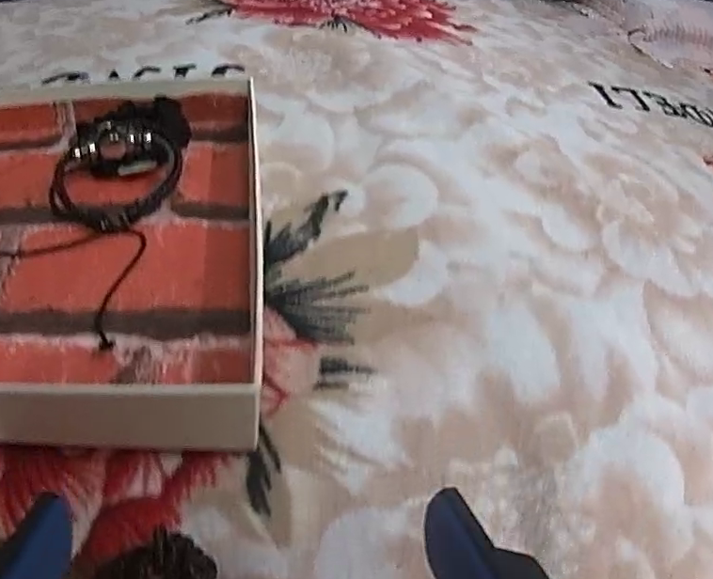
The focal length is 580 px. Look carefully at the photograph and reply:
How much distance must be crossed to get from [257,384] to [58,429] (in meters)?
0.067

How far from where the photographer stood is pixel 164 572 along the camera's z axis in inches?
5.41

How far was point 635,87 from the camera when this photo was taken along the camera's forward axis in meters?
0.519

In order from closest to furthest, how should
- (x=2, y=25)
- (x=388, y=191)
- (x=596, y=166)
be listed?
1. (x=388, y=191)
2. (x=596, y=166)
3. (x=2, y=25)

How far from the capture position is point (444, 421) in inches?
8.15

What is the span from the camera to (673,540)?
0.173 metres

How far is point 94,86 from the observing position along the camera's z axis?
31.8 cm

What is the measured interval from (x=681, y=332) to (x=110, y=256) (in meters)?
0.274

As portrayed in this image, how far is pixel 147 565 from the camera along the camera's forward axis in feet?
0.450

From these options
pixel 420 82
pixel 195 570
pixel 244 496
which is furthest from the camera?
pixel 420 82

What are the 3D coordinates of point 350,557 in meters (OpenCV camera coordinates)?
(0.000, 0.082, 0.165)

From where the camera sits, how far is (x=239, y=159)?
0.318 meters

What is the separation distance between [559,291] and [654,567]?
5.23 inches

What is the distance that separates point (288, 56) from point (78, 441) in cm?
35.8

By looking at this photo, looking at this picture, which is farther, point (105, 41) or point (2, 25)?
point (2, 25)

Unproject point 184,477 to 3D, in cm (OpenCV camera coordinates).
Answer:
(-5.5, 6.2, 17.8)

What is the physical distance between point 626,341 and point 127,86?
31.0 cm

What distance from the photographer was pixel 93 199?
27.5cm

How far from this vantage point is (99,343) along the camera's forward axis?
20.7 cm

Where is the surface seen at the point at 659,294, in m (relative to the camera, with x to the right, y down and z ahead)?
(0.159, -0.001, 0.272)

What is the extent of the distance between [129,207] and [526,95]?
32.1cm

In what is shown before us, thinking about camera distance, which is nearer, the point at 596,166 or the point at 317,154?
the point at 317,154

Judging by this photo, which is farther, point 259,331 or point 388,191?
point 388,191
